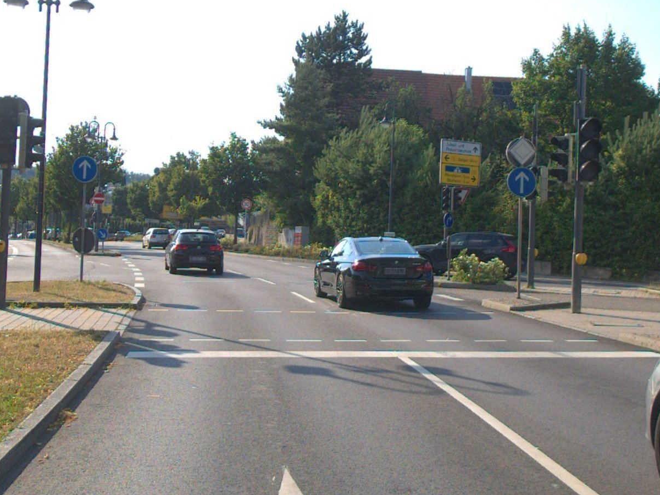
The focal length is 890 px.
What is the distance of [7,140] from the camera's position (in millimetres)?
15086

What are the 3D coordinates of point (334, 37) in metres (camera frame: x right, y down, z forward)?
(0.35, -14.57, 64.44)

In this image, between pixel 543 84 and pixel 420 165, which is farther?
pixel 543 84

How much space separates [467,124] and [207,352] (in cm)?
4636

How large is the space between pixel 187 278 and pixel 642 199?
18.2 metres

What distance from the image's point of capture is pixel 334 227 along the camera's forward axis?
1855 inches

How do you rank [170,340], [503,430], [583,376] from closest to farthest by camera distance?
[503,430], [583,376], [170,340]

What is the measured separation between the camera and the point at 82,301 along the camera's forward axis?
632 inches

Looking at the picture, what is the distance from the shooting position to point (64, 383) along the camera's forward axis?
791 cm

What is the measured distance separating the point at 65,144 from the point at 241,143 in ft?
39.5

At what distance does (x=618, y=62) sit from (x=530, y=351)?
47014 mm

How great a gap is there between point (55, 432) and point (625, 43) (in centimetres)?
5329

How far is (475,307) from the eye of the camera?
17802 mm

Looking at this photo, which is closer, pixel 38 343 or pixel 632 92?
pixel 38 343

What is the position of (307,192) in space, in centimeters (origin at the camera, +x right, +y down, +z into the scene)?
(-144, -327, 5557)

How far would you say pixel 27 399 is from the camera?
279 inches

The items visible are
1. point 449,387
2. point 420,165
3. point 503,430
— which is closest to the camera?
point 503,430

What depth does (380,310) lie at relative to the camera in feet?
56.5

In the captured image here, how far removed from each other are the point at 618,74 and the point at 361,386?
48946 mm

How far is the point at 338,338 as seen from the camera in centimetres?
1243

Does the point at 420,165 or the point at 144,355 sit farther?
the point at 420,165

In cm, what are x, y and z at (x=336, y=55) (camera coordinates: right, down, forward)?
(41, -1314, 6336)

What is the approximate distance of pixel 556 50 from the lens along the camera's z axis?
54.9 metres
